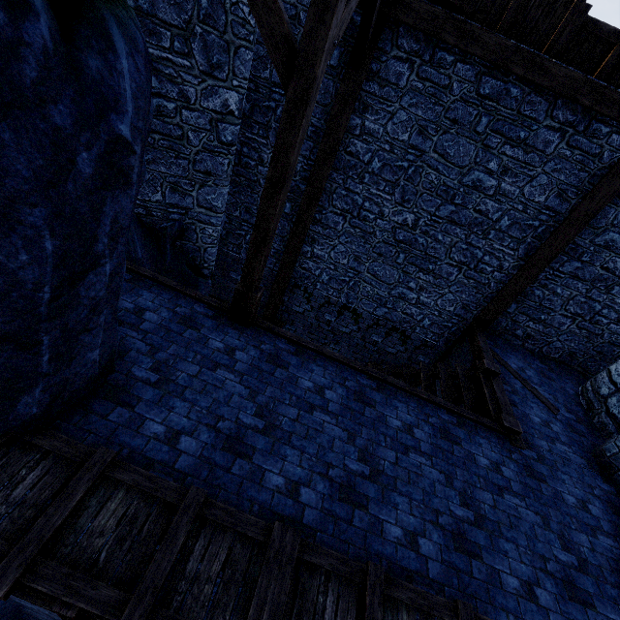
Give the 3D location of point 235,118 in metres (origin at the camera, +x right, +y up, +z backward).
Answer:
(-1.32, 3.42, -5.54)

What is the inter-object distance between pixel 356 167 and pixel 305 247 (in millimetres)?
2267

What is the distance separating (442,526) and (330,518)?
1.49m

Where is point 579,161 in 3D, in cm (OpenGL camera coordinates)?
(500, 276, -575)

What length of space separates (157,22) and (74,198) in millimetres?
3599

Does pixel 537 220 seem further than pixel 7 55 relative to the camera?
Yes

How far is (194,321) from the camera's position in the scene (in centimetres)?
495

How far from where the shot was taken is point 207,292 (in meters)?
7.47

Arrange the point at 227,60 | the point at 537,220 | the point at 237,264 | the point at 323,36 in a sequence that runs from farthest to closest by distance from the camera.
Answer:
1. the point at 237,264
2. the point at 537,220
3. the point at 227,60
4. the point at 323,36

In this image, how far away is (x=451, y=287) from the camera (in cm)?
767

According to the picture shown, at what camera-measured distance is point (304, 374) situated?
490 cm

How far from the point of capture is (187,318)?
495 cm

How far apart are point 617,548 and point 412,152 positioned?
23.8 feet

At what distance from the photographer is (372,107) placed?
602 centimetres

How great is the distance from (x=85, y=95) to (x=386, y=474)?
5.13m

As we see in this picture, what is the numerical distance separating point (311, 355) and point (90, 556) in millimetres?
3507

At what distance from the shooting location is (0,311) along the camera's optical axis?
8.59 feet

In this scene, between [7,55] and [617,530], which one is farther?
[617,530]

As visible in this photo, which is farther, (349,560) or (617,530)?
(617,530)

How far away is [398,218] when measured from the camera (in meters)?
7.05

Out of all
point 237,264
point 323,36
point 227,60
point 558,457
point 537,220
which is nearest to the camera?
point 323,36

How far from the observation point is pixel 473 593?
11.1 ft

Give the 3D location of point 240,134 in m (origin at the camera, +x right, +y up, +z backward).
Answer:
(-1.53, 3.88, -6.84)
